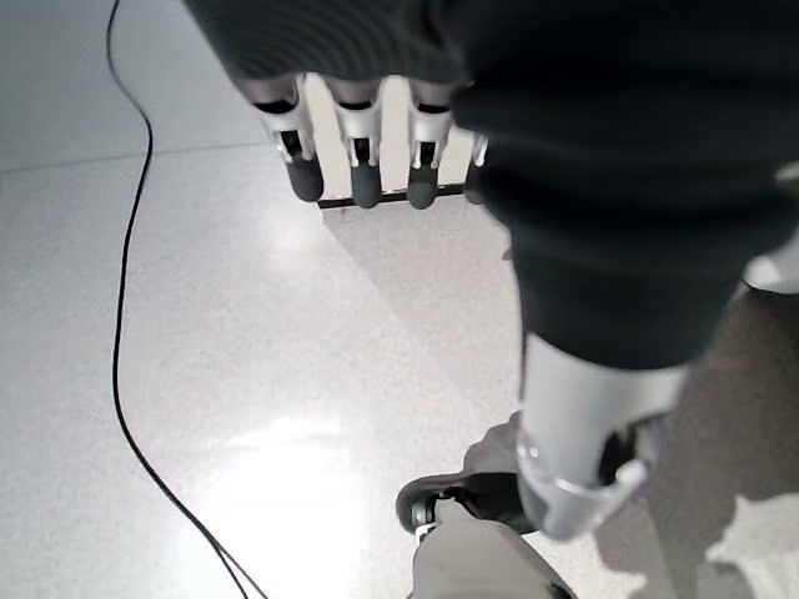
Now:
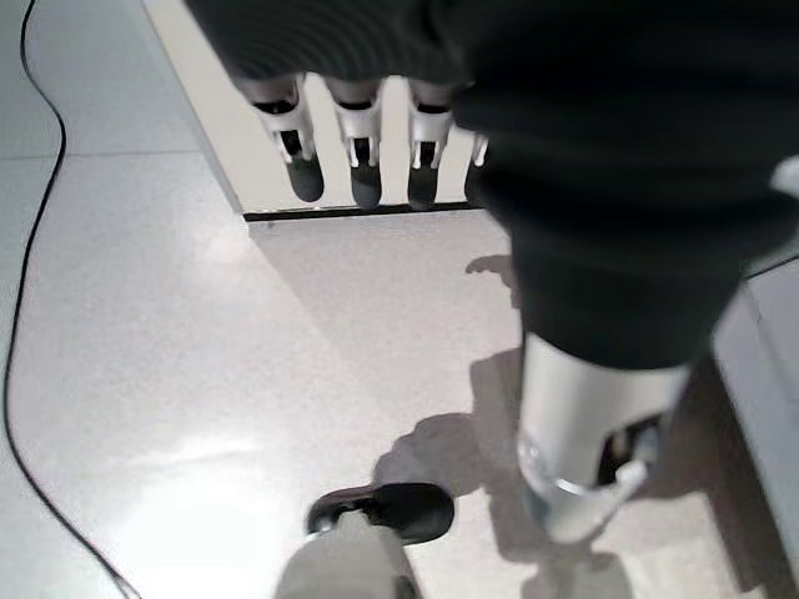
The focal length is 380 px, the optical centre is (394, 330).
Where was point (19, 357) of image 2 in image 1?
[125, 344]
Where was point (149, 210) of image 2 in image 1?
[231, 201]
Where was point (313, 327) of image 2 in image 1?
[392, 312]
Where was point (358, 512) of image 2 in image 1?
[453, 501]
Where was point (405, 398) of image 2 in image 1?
[489, 384]
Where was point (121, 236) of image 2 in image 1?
[208, 228]
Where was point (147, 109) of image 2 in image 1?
[225, 102]
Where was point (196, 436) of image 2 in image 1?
[286, 419]
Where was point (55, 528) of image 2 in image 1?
[163, 503]
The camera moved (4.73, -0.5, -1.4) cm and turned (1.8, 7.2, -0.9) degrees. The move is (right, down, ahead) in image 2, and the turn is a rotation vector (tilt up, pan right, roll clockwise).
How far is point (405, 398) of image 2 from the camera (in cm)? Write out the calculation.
In image 1: (489, 384)
Lens distortion: small
Corrected for the turn = (489, 384) rotated by (-1.8, -7.2, 0.9) degrees = (439, 396)
Shift in x = 439 - 405 = 34 px
Pixels from centre = 439 - 394 = 45 px
Depth = (focal length × move right - pixels from centre × move ahead) / shift = (380 × 4.73 - 45 × (-1.4)) / 34 = (1797.4 - (-63)) / 34 = 1860.4 / 34 = 54.7 cm
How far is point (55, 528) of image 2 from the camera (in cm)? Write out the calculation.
In image 1: (163, 503)
Lens distortion: small
Corrected for the turn = (163, 503) rotated by (-1.8, -7.2, 0.9) degrees = (84, 530)
Shift in x = 84 - 55 = 29 px
Pixels from centre = 84 - 394 = -310 px
Depth = (focal length × move right - pixels from centre × move ahead) / shift = (380 × 4.73 - (-310) × (-1.4)) / 29 = (1797.4 - 434) / 29 = 1363.4 / 29 = 47.0 cm
